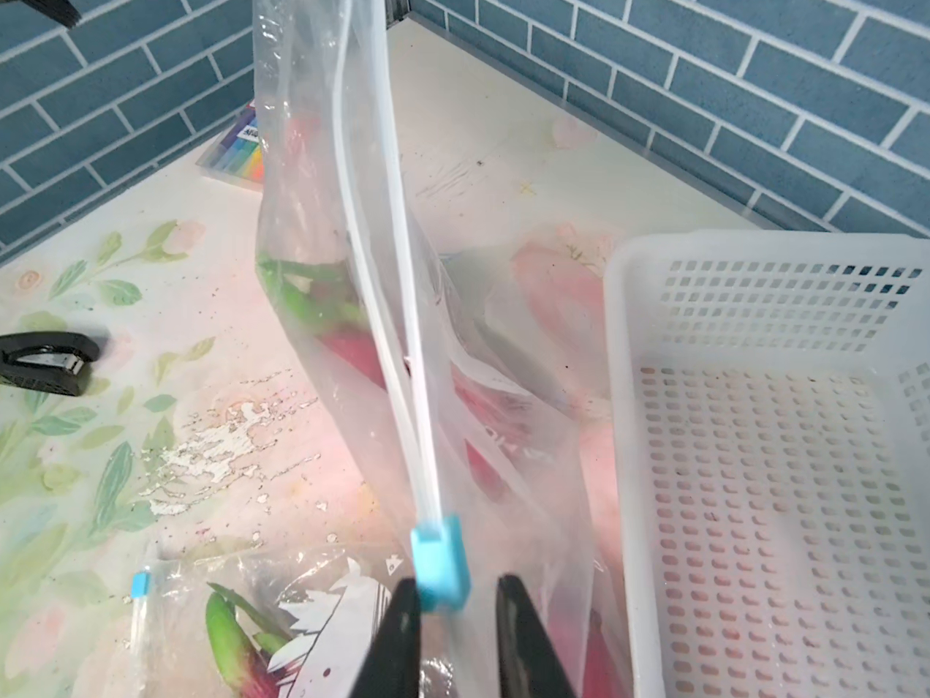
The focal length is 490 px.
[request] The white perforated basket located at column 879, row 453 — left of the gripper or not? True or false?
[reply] false
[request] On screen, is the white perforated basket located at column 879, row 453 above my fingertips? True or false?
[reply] true
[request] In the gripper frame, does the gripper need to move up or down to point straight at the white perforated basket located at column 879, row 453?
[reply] down
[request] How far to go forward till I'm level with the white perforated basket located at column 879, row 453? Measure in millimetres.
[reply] 223 millimetres
